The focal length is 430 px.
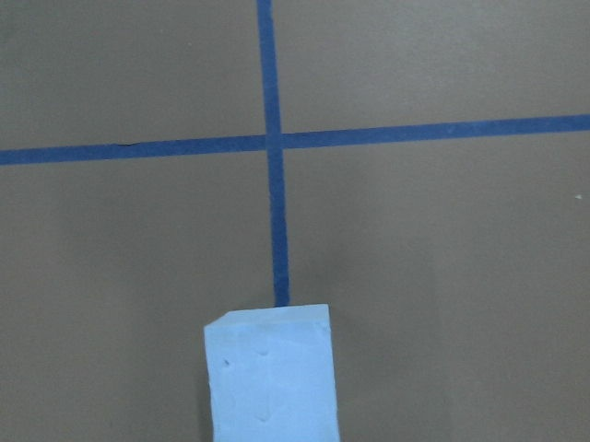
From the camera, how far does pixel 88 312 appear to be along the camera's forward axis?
26.8 cm

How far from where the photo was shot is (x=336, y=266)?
0.855 ft

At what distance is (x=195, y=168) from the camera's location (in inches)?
10.65

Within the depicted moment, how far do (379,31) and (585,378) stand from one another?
0.796ft

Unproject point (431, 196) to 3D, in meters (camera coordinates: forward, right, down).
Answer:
(0.260, 0.084, -0.014)

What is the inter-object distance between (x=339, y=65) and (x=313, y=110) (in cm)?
3.3

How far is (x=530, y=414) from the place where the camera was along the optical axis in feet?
0.809

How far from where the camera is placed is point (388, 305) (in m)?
0.257

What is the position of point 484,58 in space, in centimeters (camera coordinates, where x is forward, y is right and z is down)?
(26.4, 11.8, -10.0)

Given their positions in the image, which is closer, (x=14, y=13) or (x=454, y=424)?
(x=454, y=424)

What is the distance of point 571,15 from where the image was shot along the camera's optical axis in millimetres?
263

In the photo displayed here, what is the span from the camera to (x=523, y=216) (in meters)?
0.256

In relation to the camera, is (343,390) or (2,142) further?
(2,142)

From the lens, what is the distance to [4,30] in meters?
0.286

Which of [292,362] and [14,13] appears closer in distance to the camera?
[292,362]

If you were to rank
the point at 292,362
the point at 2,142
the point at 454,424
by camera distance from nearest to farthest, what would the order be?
the point at 292,362 → the point at 454,424 → the point at 2,142

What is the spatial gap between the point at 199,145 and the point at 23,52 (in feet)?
0.454

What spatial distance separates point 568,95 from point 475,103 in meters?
0.056

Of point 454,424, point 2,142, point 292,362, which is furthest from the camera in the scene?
point 2,142

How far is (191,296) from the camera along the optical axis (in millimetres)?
265

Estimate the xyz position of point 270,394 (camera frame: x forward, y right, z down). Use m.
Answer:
(0.196, -0.011, 0.081)

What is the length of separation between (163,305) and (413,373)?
0.158 metres

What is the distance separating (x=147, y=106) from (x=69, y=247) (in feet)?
0.339
